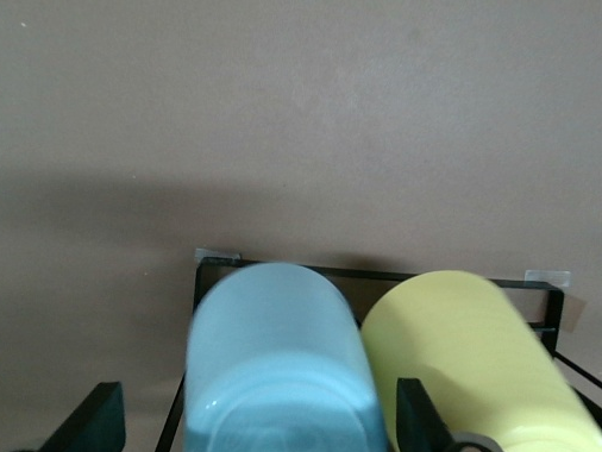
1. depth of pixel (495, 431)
14.3 cm
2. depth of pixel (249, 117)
26.8 cm
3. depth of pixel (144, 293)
28.1 cm
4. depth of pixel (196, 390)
14.7 cm
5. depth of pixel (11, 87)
25.2 cm
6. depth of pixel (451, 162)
28.6 cm
